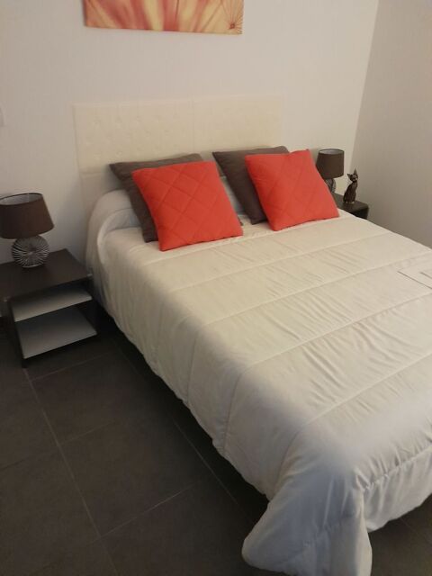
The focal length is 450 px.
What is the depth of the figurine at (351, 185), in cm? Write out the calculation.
Opposite edges: (354, 169), (349, 204)
Actual size ~ 26.4 cm
Size in the image = sqrt((354 - 349)**2 + (204 - 169)**2) = 35 px
Depth = focal length * actual size / size in the image = 450 * 26.4 / 35 = 339.4 cm
